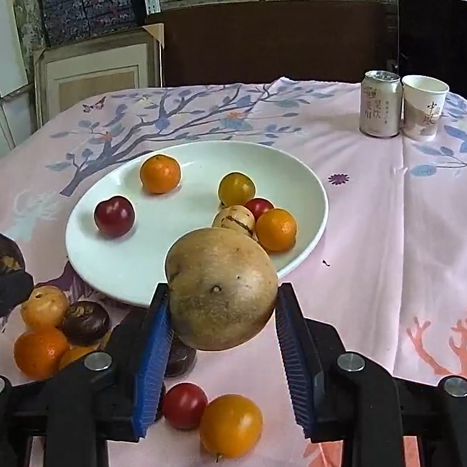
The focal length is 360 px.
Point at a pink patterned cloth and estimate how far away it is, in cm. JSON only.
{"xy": [444, 264], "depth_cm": 27.8}
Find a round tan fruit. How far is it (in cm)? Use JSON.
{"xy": [222, 278], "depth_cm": 10.7}
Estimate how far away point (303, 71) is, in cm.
121.7
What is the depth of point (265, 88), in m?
0.703
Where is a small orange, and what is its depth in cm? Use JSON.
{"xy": [160, 174], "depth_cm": 39.9}
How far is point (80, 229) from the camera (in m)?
0.348
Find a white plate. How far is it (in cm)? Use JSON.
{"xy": [127, 267], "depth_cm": 32.4}
